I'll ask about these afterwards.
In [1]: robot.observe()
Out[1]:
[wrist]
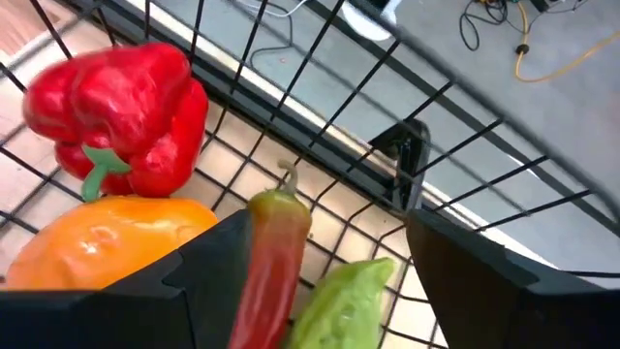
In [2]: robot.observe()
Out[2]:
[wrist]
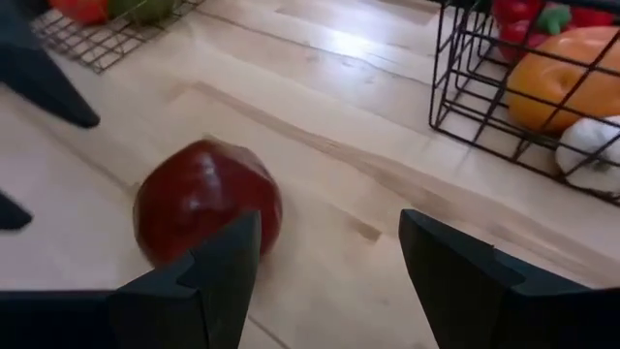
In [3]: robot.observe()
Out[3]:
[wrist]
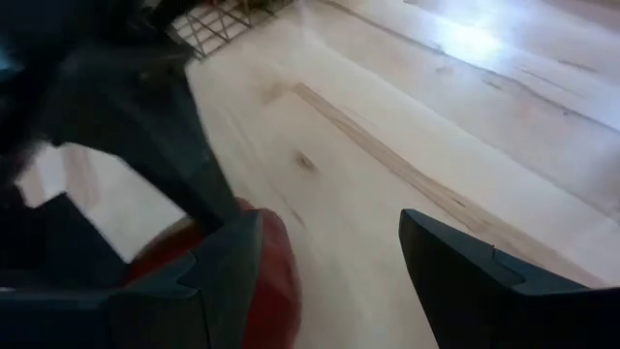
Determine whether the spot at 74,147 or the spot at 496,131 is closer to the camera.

the spot at 496,131

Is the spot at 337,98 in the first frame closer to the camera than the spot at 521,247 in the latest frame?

no

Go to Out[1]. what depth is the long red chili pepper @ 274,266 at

0.169 metres

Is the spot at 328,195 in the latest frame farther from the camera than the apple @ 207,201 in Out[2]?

yes

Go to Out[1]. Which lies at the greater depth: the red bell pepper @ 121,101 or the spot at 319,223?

the spot at 319,223

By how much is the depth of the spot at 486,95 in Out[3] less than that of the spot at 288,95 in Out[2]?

0.065 metres

